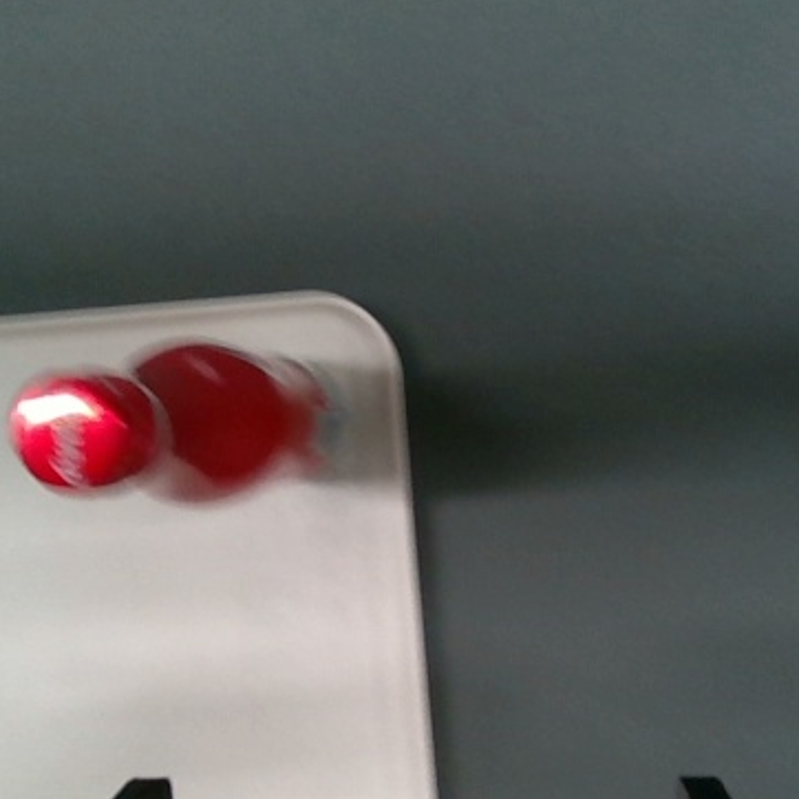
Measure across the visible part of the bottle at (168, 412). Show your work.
Physical span ≈ 4.1 cm
Opposite edges: (155, 353), (187, 499)
Apparent span = √((187 − 155)² + (499 − 353)²) = 149 px
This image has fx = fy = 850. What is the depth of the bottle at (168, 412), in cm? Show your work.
Depth = focal length × physical span ÷ apparent span = 850 × 4.1 ÷ 149 = 23.4 cm
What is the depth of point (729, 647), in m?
0.373
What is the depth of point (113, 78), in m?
0.354
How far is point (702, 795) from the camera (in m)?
0.128
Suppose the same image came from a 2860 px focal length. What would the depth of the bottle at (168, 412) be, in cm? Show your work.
Depth = focal length × physical span ÷ apparent span = 2860 × 4.1 ÷ 149 = 78.7 cm
